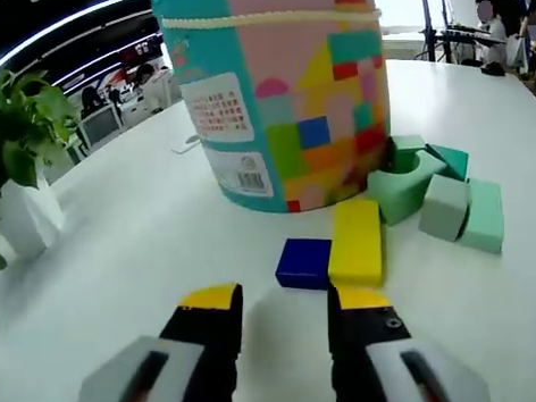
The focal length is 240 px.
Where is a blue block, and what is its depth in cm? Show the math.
Position in the image: (302, 264)
Edges: (279, 261), (327, 265)
Size in the image = √((327 − 279)² + (265 − 261)²) = 48 px
Real size ≈ 2.8 cm
Depth = focal length × real size / size in the image = 240 × 2.8 / 48 = 14.0 cm
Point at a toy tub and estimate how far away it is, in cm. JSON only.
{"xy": [281, 75], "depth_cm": 13.1}
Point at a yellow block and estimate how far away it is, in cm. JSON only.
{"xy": [356, 240], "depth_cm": 13.6}
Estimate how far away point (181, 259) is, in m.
0.176
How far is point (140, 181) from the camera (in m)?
0.330
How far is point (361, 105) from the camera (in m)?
0.153
